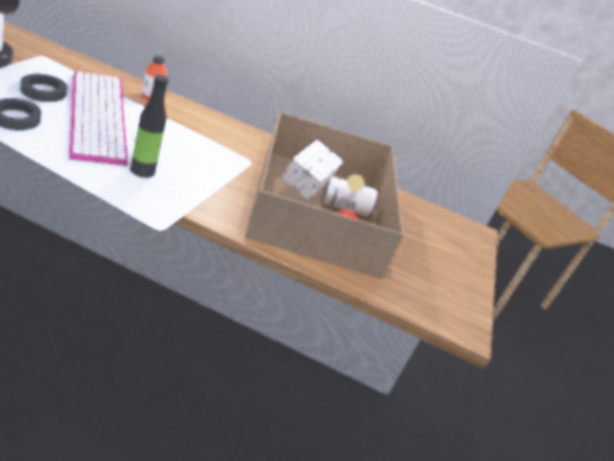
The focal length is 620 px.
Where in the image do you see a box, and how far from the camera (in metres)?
(310, 170), 1.344 metres

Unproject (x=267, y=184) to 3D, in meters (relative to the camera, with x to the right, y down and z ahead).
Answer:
(-0.093, -0.110, 1.490)

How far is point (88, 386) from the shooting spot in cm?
193.2

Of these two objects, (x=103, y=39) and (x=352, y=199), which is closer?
(x=352, y=199)

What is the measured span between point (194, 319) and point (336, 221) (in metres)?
1.203

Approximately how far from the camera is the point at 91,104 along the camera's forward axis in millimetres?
1506

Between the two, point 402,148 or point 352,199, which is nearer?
point 352,199

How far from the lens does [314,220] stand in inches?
49.65

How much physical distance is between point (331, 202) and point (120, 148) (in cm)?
50.4

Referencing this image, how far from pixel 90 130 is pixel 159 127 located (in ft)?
0.767

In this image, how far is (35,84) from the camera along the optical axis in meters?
1.530

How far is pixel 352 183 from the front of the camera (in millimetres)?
1398

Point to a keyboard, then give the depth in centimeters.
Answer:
[98, 120], 146.0 centimeters

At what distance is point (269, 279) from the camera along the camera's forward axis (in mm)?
2233

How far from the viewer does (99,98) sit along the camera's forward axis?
1.544 m

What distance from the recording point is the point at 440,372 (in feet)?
8.269

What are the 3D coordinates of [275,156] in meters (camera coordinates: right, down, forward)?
(-0.080, -0.195, 1.618)

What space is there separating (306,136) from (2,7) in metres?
0.828

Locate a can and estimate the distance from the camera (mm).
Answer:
[347,197], 1463 mm
